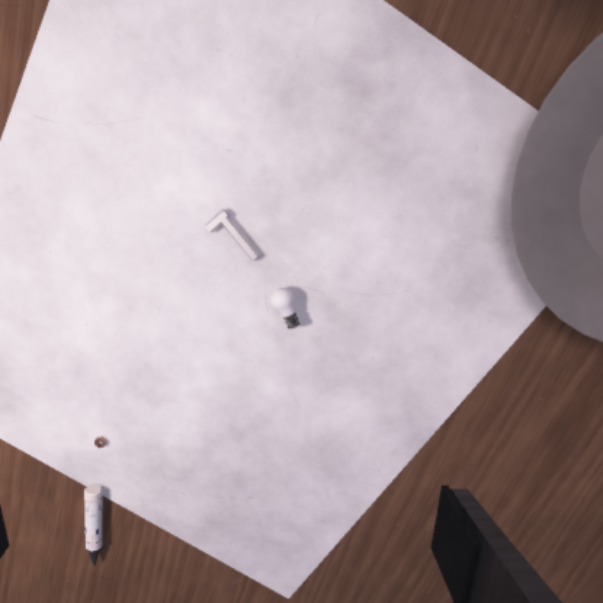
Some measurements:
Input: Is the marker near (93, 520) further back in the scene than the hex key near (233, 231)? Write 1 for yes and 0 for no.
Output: 1
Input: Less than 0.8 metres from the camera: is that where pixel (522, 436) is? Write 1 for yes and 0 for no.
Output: 1
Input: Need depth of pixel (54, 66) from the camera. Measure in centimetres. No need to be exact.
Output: 35 centimetres
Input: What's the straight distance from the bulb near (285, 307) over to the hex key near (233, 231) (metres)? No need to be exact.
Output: 0.07 metres
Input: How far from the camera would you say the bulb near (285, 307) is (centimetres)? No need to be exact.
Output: 37 centimetres
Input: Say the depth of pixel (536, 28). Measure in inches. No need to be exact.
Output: 13 inches
